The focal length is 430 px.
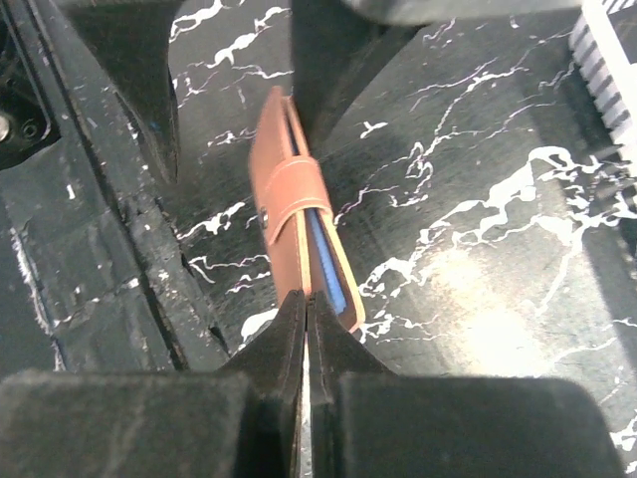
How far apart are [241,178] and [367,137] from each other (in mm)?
78

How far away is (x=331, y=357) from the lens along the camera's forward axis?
8.7 cm

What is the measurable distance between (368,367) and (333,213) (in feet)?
0.552

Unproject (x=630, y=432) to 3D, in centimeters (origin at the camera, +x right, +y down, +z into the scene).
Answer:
(15.2, 9.4, 20.9)

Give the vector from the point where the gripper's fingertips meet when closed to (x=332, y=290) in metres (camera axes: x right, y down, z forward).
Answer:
(0.009, -0.002, 0.007)

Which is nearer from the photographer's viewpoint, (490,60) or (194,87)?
(490,60)

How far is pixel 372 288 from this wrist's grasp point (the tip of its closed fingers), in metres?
0.095

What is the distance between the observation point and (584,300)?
8.71 inches

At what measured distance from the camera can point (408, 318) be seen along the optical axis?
0.232 meters

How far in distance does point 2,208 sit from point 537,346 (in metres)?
0.334

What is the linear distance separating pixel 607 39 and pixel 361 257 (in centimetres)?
15.5

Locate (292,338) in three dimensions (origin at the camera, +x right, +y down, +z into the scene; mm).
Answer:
(-6, 23, 99)

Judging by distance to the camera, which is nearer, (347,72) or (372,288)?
(347,72)

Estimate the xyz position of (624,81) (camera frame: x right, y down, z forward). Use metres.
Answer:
(0.139, -0.071, 0.196)

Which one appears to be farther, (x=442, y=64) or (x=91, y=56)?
(x=91, y=56)

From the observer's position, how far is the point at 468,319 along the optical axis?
22.8 centimetres

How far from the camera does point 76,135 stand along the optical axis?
0.931 ft

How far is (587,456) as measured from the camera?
1.17 inches

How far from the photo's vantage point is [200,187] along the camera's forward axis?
261 millimetres

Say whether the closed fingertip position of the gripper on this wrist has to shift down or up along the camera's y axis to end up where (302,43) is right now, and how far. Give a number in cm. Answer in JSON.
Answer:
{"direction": "up", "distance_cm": 8.8}

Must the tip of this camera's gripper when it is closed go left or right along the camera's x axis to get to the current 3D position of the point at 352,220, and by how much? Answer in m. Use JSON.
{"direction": "right", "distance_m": 0.023}

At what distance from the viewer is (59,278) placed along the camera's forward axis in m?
0.267

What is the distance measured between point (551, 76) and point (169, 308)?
10.14 inches

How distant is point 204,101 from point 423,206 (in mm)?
150

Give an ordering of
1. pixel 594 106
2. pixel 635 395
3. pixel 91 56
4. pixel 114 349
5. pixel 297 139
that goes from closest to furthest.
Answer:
pixel 297 139, pixel 635 395, pixel 594 106, pixel 114 349, pixel 91 56

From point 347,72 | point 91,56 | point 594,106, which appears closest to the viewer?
point 347,72

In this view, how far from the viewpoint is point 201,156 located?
26.4cm
